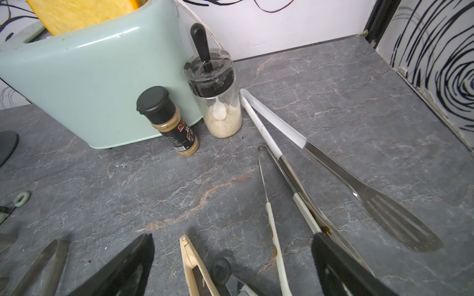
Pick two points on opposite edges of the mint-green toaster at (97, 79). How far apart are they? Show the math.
True size ≈ 16.7 cm
Edges: (87, 27), (111, 147)
Apparent size = √((111 − 87)² + (147 − 27)²) = 122 px
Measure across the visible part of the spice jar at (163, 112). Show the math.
True size ≈ 10.7 cm
Edges: (143, 91), (197, 147)
Apparent size = √((197 − 143)² + (147 − 91)²) = 78 px
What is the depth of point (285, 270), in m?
0.178
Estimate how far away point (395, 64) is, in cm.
35.3
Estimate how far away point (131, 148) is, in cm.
30.5
